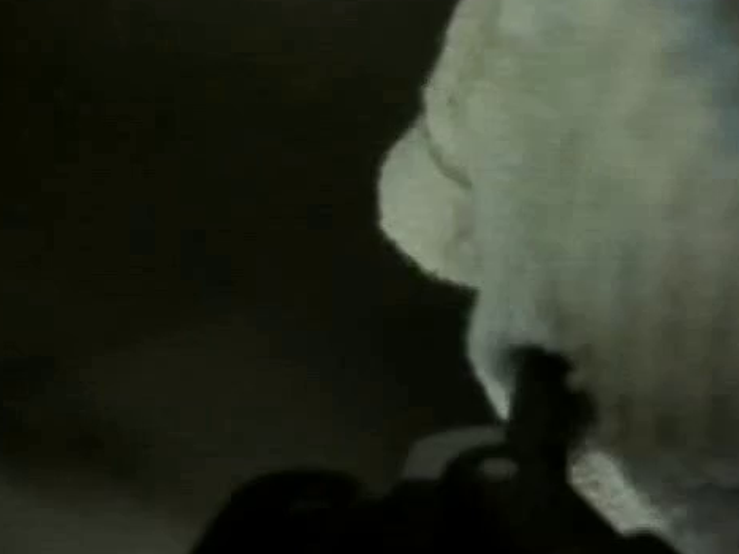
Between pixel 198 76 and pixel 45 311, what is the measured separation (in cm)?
4.2

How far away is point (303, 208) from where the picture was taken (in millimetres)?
172

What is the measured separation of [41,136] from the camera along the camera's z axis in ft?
0.581

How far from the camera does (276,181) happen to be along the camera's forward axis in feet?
0.565

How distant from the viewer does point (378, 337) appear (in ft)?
0.572

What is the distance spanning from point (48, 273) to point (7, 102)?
0.025 metres

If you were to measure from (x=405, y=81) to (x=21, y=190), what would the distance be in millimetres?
58

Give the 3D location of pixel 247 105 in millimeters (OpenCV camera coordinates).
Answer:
(-17, -25, 170)

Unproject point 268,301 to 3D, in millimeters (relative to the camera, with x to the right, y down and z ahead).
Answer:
(-14, 3, 176)

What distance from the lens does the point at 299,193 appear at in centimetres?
17.2

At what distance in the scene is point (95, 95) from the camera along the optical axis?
174mm

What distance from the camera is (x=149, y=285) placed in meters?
0.179

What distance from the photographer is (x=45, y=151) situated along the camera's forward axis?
0.583 ft

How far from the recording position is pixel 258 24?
0.168m

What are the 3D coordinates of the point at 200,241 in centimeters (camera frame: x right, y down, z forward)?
(-2.4, -0.5, 17.6)
